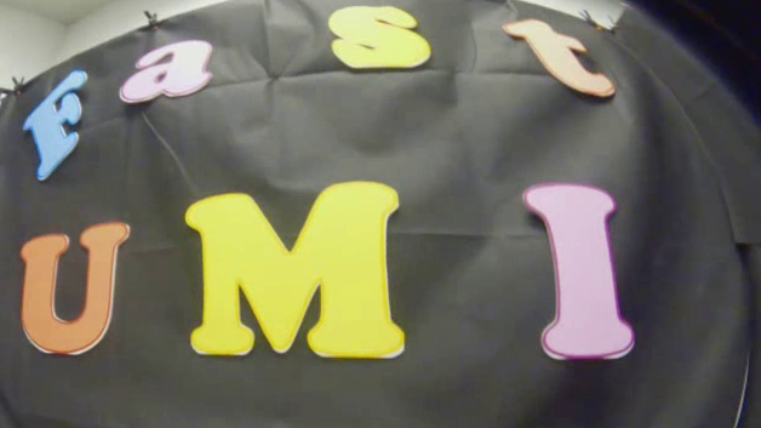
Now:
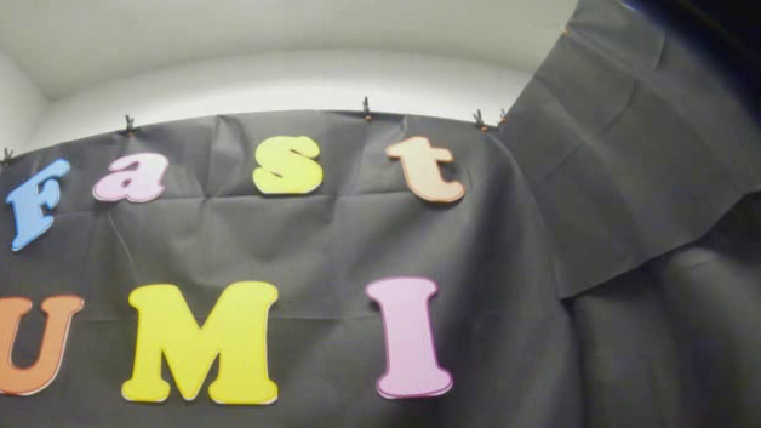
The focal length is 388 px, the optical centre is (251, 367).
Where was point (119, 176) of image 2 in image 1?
[150, 72]
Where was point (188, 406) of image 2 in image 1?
[281, 361]
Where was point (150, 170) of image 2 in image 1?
[189, 58]
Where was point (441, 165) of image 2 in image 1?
[576, 54]
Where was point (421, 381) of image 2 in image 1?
[597, 337]
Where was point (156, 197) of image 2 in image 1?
[204, 86]
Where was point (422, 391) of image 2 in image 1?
[598, 350]
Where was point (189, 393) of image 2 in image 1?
[281, 343]
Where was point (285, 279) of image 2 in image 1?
[404, 178]
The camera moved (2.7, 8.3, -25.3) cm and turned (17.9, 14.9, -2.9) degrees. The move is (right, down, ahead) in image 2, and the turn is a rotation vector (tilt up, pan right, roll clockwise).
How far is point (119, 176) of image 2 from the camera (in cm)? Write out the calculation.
Match in image 1: (150, 72)
Lens distortion: too large to triangulate
Estimated depth ≈ 102.3 cm
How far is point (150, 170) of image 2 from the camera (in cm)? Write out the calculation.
Match in image 1: (189, 58)
Lens distortion: too large to triangulate
Estimated depth ≈ 101.7 cm
